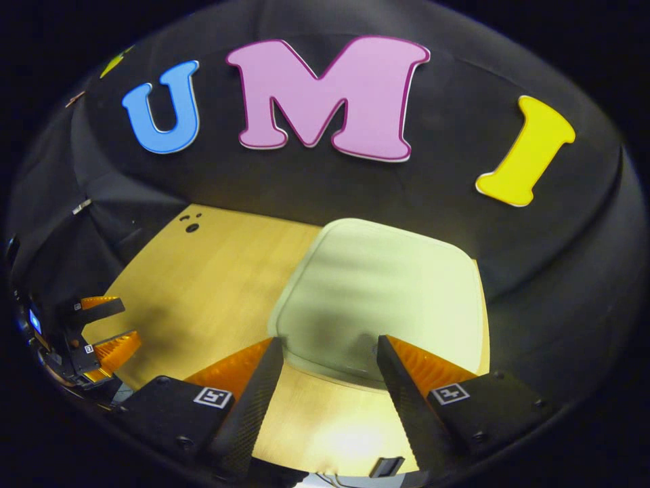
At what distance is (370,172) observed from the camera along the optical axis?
0.414 meters

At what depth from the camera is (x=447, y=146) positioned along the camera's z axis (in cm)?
30.9

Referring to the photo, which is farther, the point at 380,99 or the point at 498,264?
the point at 498,264

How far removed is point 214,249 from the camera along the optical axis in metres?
0.596

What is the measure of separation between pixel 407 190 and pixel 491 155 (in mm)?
205

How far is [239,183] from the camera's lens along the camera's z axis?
1.823 feet

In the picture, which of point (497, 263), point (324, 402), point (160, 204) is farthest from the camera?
point (160, 204)

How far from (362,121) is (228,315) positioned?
1.712 ft

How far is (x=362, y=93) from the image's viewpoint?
0.272m

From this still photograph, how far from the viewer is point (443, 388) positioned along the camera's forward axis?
0.201ft

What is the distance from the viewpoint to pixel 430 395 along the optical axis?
0.061m

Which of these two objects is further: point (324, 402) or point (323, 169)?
point (323, 169)

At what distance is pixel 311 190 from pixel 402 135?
264 mm

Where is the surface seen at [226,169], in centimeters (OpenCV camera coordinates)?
(-25.9, -22.4, 50.5)

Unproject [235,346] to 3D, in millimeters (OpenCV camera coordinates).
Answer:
(-187, 240, 384)

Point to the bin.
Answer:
(386, 298)

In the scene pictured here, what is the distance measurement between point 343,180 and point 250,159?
0.731ft

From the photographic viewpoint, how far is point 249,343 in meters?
0.391
